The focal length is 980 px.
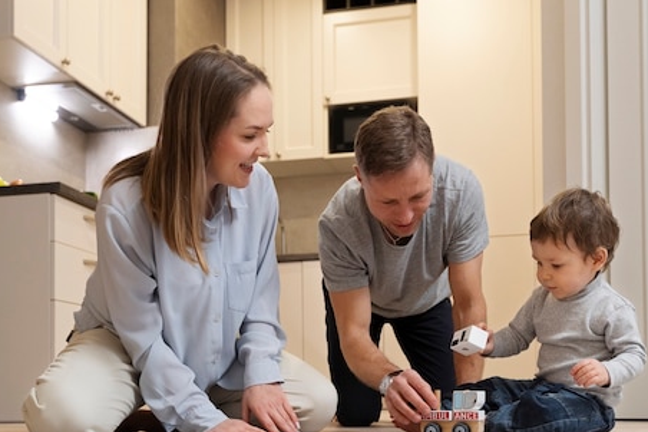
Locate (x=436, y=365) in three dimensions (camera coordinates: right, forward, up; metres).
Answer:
(0.30, 2.59, -0.39)

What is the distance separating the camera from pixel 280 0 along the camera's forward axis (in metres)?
5.52

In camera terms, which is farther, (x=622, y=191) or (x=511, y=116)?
(x=511, y=116)

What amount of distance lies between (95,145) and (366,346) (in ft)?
10.2

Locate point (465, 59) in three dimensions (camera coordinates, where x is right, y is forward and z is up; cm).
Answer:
(72, 498, 80)

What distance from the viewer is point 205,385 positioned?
211 centimetres

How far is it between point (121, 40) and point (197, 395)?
2.99m

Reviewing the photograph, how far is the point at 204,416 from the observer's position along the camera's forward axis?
1.90 m

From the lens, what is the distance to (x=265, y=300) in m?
2.17

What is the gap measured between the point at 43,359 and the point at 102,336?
1.48m

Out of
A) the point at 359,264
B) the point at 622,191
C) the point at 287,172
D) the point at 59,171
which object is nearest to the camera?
the point at 359,264

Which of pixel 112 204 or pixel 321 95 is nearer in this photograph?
pixel 112 204

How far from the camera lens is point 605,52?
295 cm

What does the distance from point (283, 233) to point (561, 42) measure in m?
2.71

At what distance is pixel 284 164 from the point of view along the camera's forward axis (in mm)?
5393

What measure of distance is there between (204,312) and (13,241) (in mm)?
1715

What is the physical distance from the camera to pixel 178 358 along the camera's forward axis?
203 cm

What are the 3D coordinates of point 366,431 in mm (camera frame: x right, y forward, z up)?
(100, 2331, -509)

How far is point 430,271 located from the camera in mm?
2367

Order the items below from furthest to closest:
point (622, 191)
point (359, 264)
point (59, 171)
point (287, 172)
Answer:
1. point (287, 172)
2. point (59, 171)
3. point (622, 191)
4. point (359, 264)

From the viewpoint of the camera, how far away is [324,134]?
5305 millimetres

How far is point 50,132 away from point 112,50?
0.48 meters

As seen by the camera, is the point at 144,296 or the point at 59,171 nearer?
the point at 144,296
